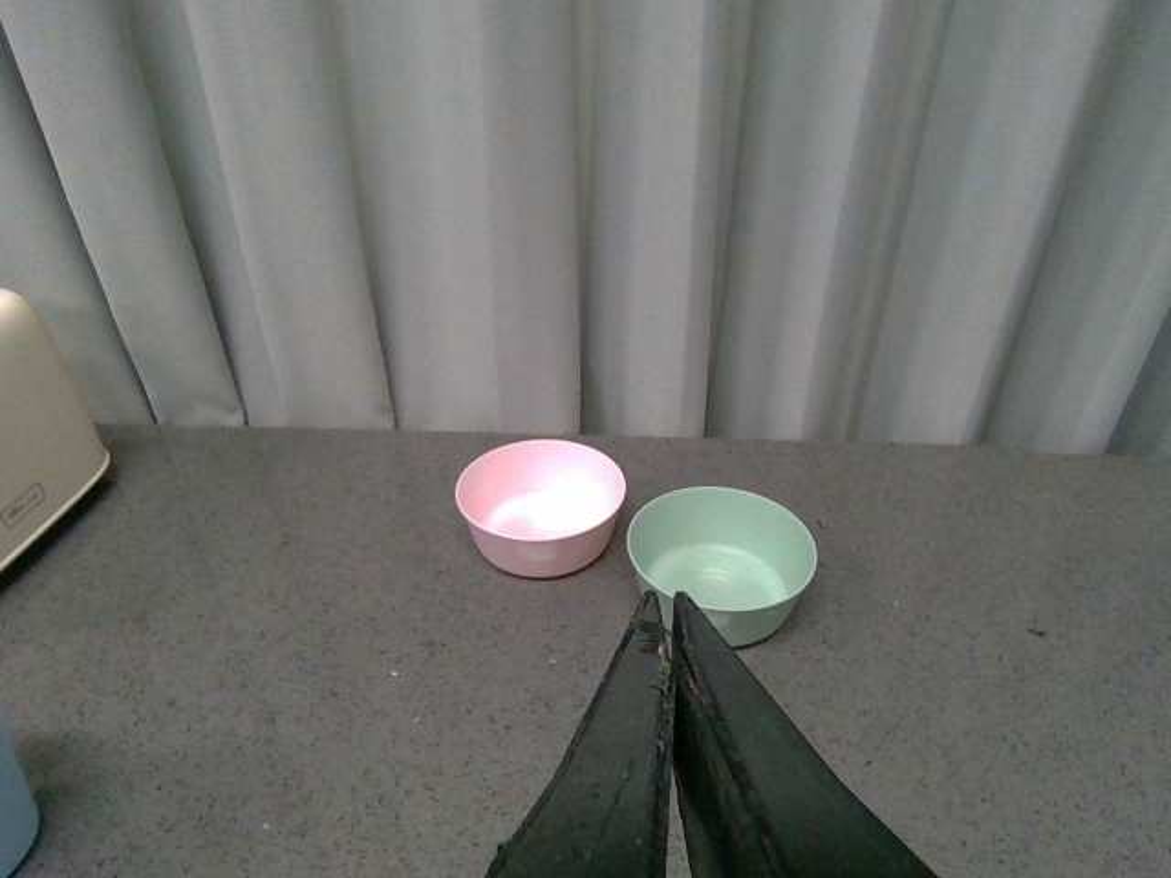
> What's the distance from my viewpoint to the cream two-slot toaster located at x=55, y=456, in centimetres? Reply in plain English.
From the viewpoint of this photo, the cream two-slot toaster located at x=55, y=456 is 53.6 cm away.
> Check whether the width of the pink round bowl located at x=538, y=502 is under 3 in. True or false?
False
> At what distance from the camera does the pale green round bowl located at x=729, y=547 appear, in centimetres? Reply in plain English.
The camera is separated from the pale green round bowl located at x=729, y=547 by 51.4 cm.
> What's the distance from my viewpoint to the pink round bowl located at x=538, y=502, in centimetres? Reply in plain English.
Seen from the camera, the pink round bowl located at x=538, y=502 lies at a depth of 56.7 cm.
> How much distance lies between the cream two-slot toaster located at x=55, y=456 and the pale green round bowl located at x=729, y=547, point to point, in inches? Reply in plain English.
The distance of the cream two-slot toaster located at x=55, y=456 from the pale green round bowl located at x=729, y=547 is about 19.7 in.
